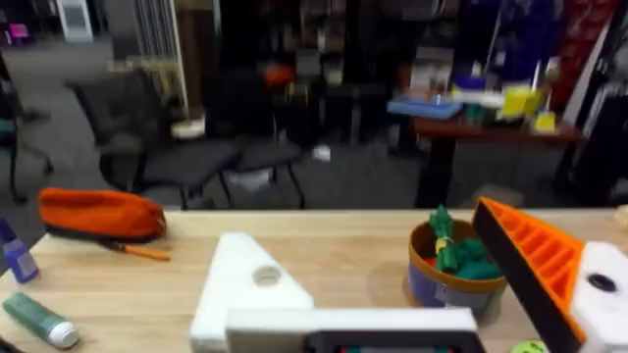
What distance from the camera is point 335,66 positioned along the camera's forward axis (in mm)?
3783

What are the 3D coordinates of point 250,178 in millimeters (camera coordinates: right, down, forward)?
(-467, -10, 2763)

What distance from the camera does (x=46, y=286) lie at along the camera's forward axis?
0.556 m

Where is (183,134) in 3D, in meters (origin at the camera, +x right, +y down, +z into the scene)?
(-1.058, -0.378, 2.974)

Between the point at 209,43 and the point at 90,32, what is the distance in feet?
6.749

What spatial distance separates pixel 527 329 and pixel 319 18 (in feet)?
12.367

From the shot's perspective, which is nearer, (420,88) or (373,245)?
(373,245)

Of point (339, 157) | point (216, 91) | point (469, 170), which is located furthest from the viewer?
point (339, 157)

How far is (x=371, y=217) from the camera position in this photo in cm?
73.1

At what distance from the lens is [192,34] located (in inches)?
132.72

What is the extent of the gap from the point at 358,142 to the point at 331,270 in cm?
297.7

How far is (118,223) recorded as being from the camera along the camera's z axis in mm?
633

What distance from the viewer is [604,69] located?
2.180m

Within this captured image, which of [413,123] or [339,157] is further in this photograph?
[339,157]

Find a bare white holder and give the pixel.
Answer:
(246, 285)

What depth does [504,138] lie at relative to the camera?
1.468 meters

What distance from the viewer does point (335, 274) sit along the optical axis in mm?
582

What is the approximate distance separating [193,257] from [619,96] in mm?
2405
